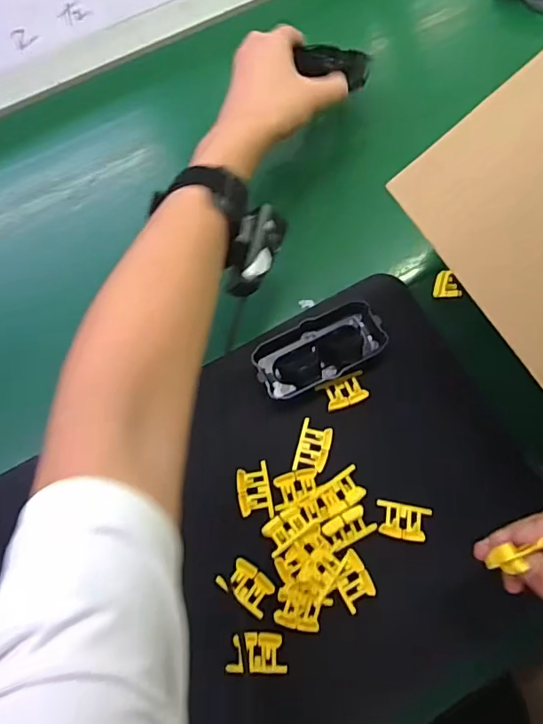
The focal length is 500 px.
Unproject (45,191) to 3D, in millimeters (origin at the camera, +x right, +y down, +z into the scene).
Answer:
(-238, -180, 528)

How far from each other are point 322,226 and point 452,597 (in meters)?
0.372

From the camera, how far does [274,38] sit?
0.414m

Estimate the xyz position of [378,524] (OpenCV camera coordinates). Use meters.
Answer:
(0.086, 0.132, 0.406)

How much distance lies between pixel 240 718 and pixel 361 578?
134 millimetres

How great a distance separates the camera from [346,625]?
439mm

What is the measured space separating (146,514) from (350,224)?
1.278 feet

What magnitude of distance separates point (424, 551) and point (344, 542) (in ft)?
0.301

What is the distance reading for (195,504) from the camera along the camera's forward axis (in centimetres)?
40.5

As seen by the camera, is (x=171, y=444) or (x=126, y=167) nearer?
(x=171, y=444)

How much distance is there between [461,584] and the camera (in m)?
0.428

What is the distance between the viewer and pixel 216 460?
41.3 centimetres

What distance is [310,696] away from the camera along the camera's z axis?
16.30 inches

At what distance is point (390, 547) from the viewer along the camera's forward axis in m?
0.452

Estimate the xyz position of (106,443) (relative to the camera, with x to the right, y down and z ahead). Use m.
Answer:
(-0.083, 0.041, 0.251)

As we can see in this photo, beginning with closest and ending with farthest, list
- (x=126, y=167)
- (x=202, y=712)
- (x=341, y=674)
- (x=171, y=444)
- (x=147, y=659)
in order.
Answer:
(x=147, y=659) → (x=171, y=444) → (x=202, y=712) → (x=341, y=674) → (x=126, y=167)

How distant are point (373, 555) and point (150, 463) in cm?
27.5

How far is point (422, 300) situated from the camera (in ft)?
1.548

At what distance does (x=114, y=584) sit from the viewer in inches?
7.97

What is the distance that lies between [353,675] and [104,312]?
0.364 m

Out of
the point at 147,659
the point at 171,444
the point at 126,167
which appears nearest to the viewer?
the point at 147,659

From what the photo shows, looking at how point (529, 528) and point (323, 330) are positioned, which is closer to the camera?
point (529, 528)

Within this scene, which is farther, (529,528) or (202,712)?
(202,712)
